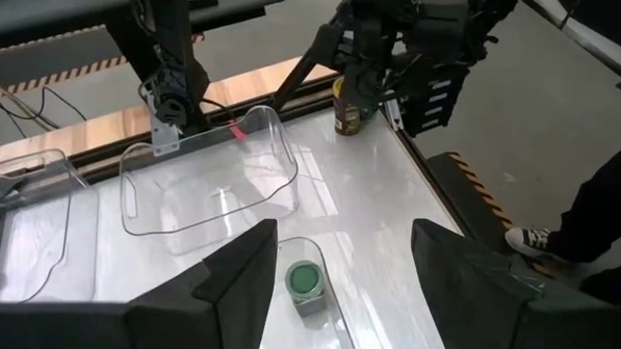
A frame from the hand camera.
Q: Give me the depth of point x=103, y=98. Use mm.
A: Roughly 2102 mm.
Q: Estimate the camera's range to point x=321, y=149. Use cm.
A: The depth is 64.0 cm.
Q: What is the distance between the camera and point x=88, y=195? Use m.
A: It's roughly 0.618 m from the lens.
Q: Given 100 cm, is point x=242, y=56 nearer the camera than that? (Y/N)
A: N
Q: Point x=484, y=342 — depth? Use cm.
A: That's 6.8 cm.
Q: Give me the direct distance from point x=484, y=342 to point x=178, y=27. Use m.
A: Approximately 0.513 m.
